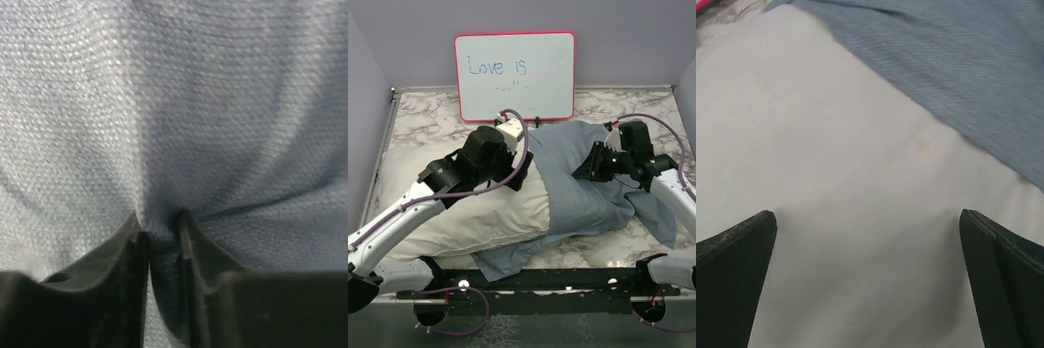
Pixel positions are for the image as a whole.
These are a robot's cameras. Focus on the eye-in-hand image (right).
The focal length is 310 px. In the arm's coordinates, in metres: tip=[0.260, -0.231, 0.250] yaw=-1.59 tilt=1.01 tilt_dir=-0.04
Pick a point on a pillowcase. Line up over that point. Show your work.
Pillowcase: pixel (1024, 94)
Where the gripper would land: (869, 217)
Error right in the picture ≈ 0.093 m
Error up in the picture ≈ 0.073 m
Picture right, in the arm's axes = (cos(yaw), sin(yaw)) = (cos(-1.59), sin(-1.59)) = (-0.019, -1.000)
Picture up, in the arm's axes = (-sin(yaw), cos(yaw)) = (1.000, -0.019)
Move = error right · picture right + error up · picture up = 0.093 · (-0.019, -1.000) + 0.073 · (1.000, -0.019) = (0.071, -0.094) m
New position = tip + move = (0.260, -0.231) + (0.071, -0.094) = (0.331, -0.325) m
Length of the move = √(0.071² + (-0.094)²) = 0.118 m
Lined up already (within 0.02 m)? 0.118 ≥ 0.02, so no
